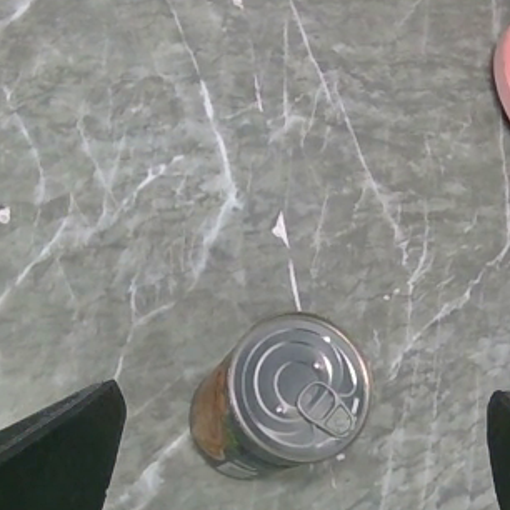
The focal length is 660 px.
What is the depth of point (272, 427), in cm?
30.6
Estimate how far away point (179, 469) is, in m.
0.389
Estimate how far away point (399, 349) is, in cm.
46.7
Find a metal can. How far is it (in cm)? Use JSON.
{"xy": [284, 404], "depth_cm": 31.2}
